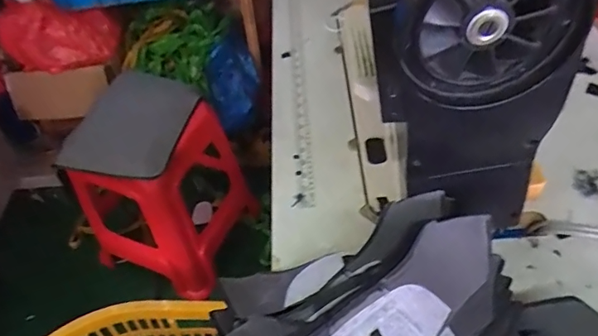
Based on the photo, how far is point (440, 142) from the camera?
440 mm

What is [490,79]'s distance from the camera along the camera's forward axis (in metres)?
0.316

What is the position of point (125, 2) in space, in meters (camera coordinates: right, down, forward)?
(-0.745, -0.709, 2.021)

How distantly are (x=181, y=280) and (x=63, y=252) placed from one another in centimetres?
45.2

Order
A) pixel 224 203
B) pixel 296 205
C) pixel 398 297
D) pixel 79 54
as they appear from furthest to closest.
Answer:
pixel 79 54 → pixel 224 203 → pixel 296 205 → pixel 398 297

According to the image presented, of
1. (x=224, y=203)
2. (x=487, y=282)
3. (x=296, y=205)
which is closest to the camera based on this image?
(x=487, y=282)

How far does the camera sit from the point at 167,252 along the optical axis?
1469 mm

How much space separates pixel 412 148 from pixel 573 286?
0.922ft

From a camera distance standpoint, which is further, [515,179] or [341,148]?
[341,148]

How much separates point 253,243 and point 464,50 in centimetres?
137.4

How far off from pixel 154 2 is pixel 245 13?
0.612m

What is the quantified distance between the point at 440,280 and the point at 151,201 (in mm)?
1024

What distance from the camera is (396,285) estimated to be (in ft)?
1.461

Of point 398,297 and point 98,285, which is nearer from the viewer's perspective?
point 398,297

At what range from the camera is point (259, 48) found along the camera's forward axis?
5.401 ft

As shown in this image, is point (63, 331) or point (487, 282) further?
point (63, 331)

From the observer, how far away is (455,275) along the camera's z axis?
465 millimetres

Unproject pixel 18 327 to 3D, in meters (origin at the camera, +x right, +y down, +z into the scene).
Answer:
(-0.894, 0.509, 1.502)

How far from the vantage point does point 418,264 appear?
46.2 centimetres

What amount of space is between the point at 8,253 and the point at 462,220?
62.06 inches

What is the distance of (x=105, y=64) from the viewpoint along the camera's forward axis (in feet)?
6.488

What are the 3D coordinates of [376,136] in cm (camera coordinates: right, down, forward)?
(11.9, -4.8, 72.3)

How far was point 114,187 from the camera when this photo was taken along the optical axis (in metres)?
1.311
